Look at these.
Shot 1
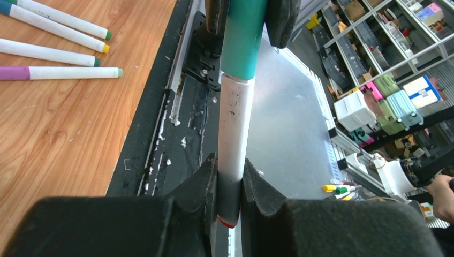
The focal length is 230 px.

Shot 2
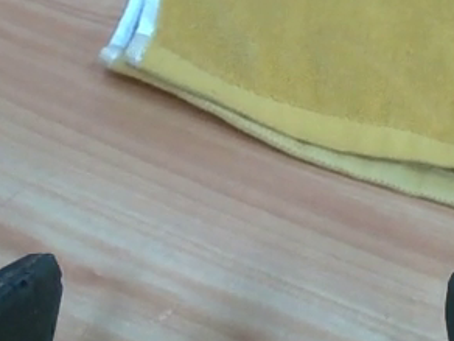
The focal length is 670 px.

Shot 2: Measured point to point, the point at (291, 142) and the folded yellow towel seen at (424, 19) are 3.8 inches apart.
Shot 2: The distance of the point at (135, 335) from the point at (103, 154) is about 2.8 inches.
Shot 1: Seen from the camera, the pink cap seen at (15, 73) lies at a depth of 8.1 inches.
